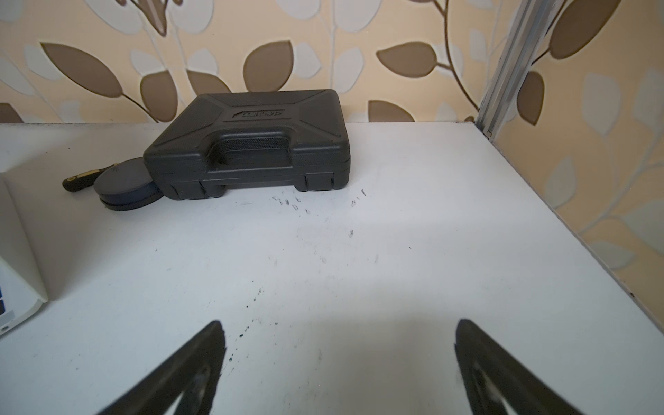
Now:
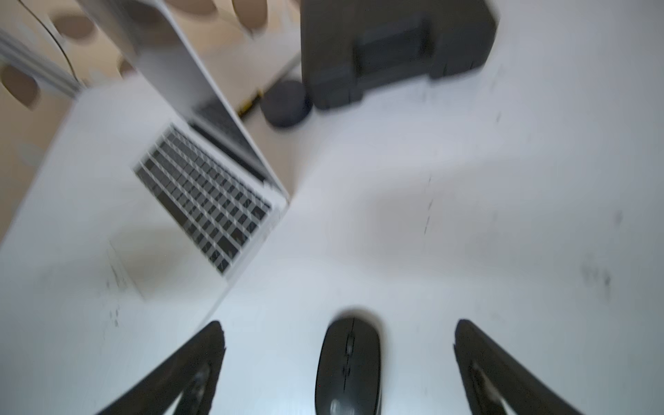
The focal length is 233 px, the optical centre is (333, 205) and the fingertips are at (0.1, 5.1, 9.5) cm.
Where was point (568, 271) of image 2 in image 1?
out of view
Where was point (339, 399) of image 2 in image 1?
out of view
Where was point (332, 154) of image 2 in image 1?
[155, 248]
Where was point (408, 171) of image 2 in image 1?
[235, 283]
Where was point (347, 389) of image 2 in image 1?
out of view
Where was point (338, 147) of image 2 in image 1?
[167, 240]
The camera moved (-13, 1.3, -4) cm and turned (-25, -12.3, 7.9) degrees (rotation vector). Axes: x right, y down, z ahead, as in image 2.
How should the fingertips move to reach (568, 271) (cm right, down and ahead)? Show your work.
In image 1: out of view, so can't triangulate
Estimated depth ≈ 21.0 cm
Right of the camera ≈ 21.3 cm
Down from the camera ≈ 5.6 cm
Offset = (right, down, depth) - fingertips = (21.3, 5.6, 21.0) - (0.1, 5.1, 9.5) = (21.2, 0.5, 11.5) cm
Between the fingers? no
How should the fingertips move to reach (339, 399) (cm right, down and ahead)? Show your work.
In image 1: out of view, so can't triangulate
Estimated depth ≈ 19.5 cm
Right of the camera ≈ 0.5 cm
Down from the camera ≈ 15.2 cm
Offset = (right, down, depth) - fingertips = (0.5, 15.2, 19.5) - (0.1, 5.1, 9.5) = (0.4, 10.1, 10.0) cm
Between the fingers? no
